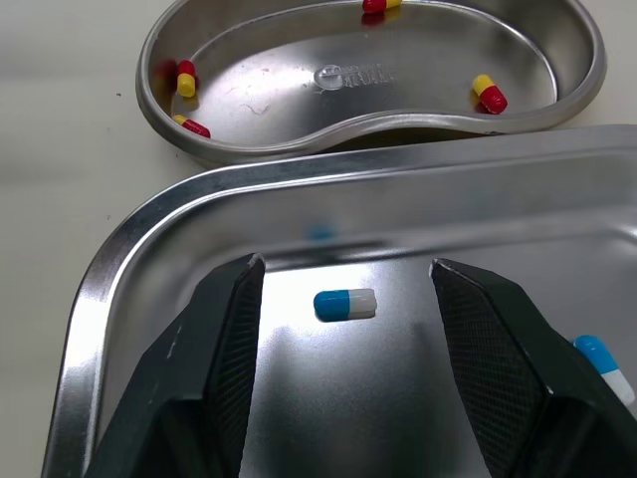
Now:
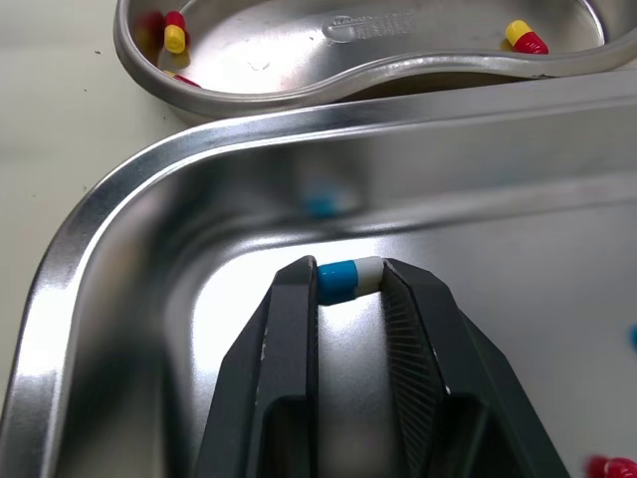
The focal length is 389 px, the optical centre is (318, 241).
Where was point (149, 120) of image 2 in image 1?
[164, 157]
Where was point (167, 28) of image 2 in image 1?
[180, 76]
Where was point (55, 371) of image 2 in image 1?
[94, 372]
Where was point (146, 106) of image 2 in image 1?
[161, 144]
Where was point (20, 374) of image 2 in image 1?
[66, 375]
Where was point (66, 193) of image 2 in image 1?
[91, 220]
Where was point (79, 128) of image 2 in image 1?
[102, 162]
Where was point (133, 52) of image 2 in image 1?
[152, 102]
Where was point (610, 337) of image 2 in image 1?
hidden
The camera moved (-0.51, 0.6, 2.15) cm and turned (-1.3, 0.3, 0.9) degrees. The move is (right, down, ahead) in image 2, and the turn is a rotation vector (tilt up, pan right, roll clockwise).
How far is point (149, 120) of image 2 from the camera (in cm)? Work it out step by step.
Same point in image 1: (164, 157)
Lens distortion: small
Without the rotation = (164, 157) rotated by (1.3, -0.3, -0.9) degrees = (159, 150)
Parallax in y = 150 − 120 = 30 px
Pixels from centre = 150 − 241 = -91 px
Depth = (focal length × move down − pixels from centre × move ahead) ÷ parallax = (389 × 0.6 − (-91) × 2.15) ÷ 30 = (233.4 − (-195.65)) ÷ 30 = 429.05 ÷ 30 = 14.3 cm
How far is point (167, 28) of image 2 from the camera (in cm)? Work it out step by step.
Same point in image 1: (180, 76)
Lens distortion: small
Without the rotation = (180, 76) rotated by (1.3, -0.3, -0.9) degrees = (174, 67)
Parallax in y = 67 − 28 = 39 px
Pixels from centre = 67 − 241 = -174 px
Depth = (focal length × move down − pixels from centre × move ahead) ÷ parallax = (389 × 0.6 − (-174) × 2.15) ÷ 39 = (233.4 − (-374.1)) ÷ 39 = 607.5 ÷ 39 = 15.6 cm
